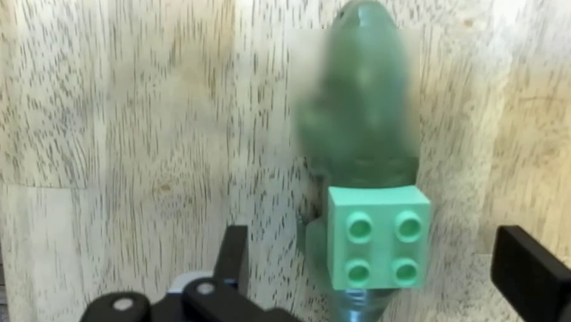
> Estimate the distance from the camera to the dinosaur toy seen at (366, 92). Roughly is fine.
Approx. 6 inches
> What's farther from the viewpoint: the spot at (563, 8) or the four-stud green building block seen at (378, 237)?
The spot at (563, 8)
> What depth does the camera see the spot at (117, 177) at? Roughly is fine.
Approx. 8 inches
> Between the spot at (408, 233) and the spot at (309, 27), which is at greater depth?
The spot at (309, 27)
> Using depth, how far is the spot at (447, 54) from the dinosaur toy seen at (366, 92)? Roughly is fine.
Approx. 3 inches
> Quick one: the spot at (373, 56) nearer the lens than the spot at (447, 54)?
Yes
